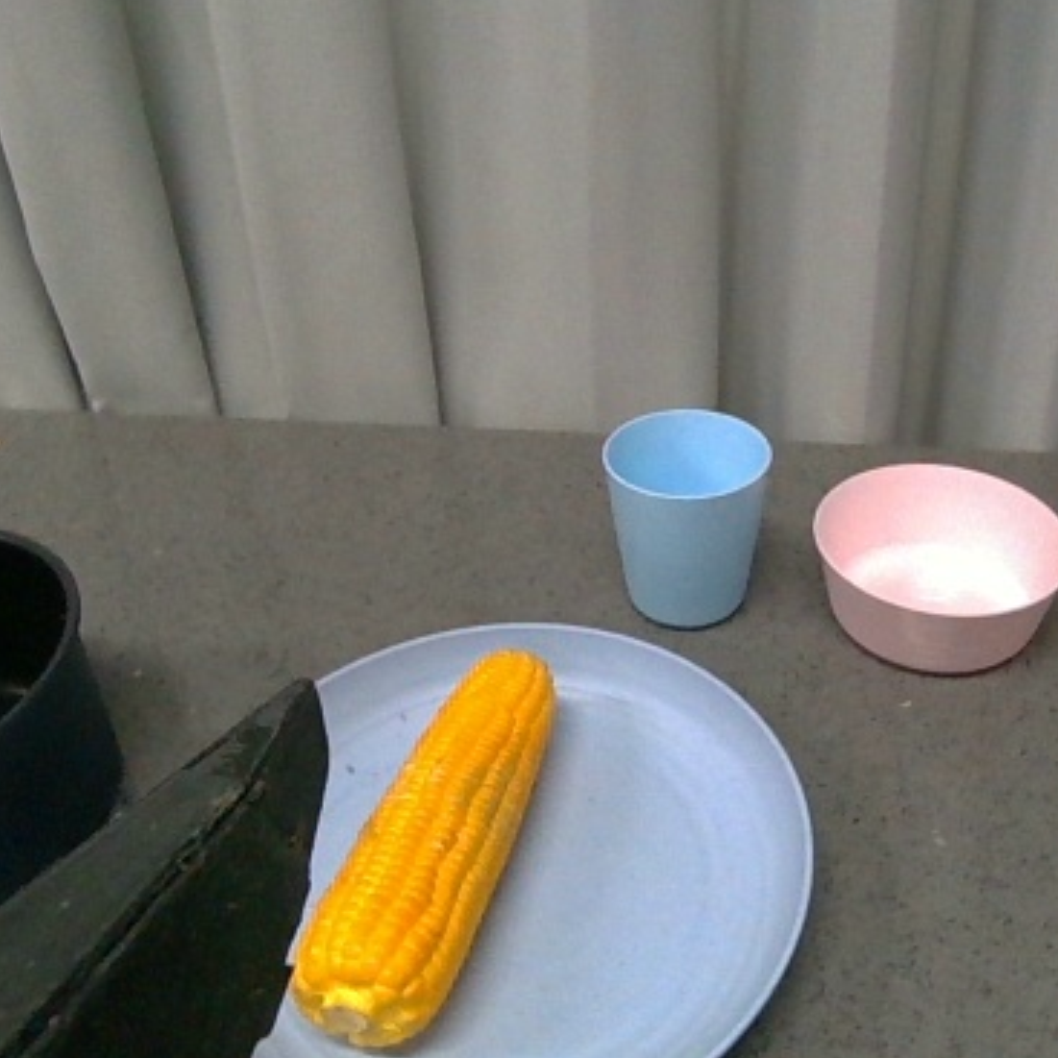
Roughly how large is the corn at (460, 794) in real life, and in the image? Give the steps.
True size: about 15.5 cm
Edge pixels: (339, 1036), (530, 655)
Size in pixels = sqrt((530 - 339)^2 + (1036 - 655)^2) = 426 px
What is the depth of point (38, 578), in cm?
45.4
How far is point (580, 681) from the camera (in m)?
0.50
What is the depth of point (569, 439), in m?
0.70
